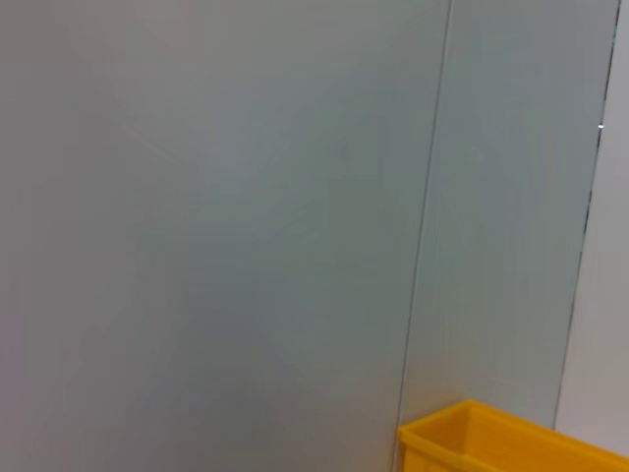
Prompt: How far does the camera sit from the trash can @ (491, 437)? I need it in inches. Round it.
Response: about 26in

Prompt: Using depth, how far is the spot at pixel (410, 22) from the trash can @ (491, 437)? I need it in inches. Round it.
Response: about 17in

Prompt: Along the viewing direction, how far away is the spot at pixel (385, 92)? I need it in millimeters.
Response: about 493mm

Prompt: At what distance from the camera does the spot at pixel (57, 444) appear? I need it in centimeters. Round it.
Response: about 34cm

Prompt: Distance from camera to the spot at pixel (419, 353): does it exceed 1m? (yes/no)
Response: no

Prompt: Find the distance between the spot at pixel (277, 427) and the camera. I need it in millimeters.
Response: about 466mm

